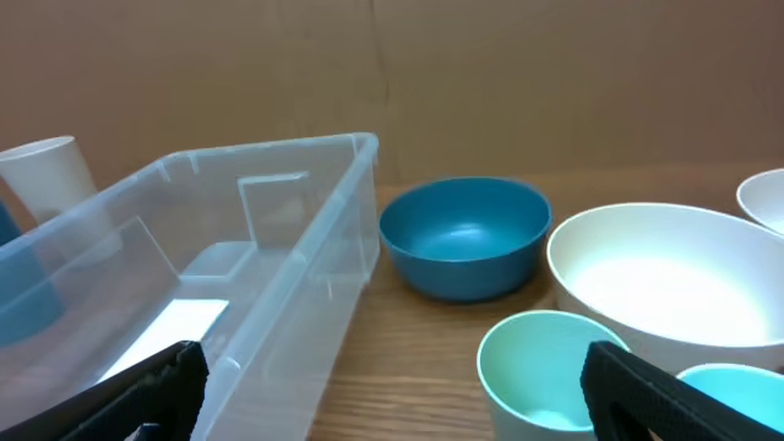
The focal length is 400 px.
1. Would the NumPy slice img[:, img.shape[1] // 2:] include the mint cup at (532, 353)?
Yes.
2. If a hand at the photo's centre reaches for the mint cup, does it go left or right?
Right.
